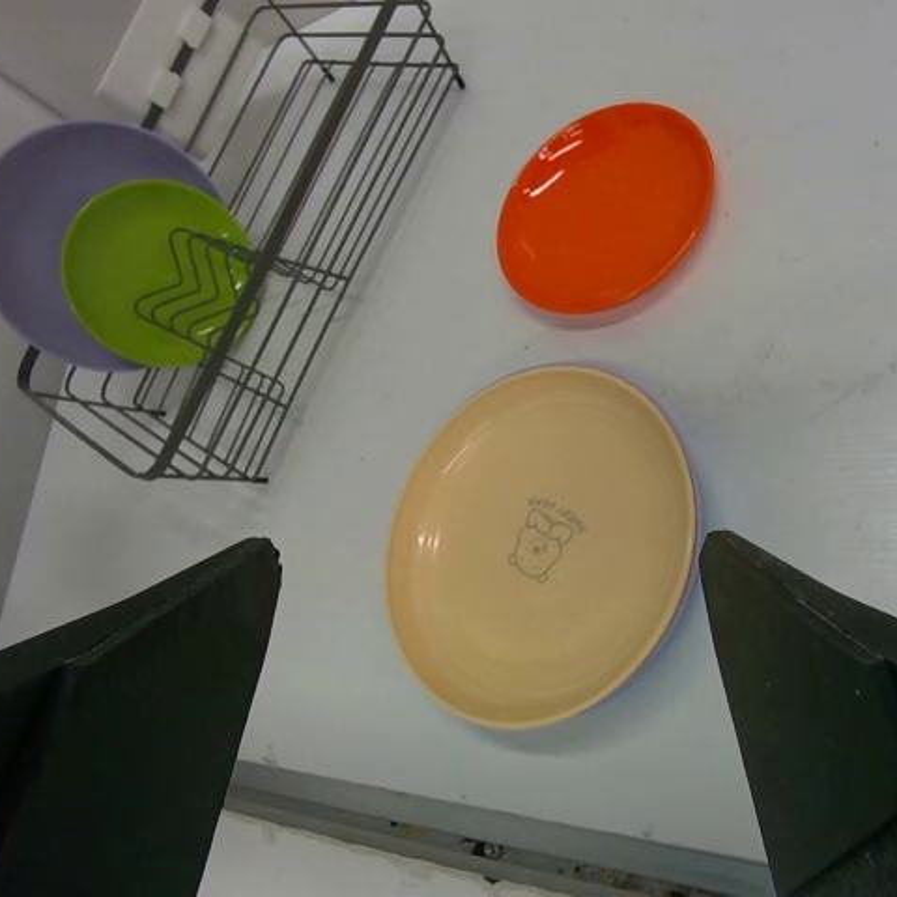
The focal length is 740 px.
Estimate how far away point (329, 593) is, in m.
0.517
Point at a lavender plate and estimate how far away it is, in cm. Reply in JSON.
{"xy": [30, 195], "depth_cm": 55.3}
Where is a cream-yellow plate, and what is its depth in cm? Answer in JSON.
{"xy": [544, 533], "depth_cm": 41.7}
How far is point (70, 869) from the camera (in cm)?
8.1
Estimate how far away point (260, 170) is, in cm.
71.0
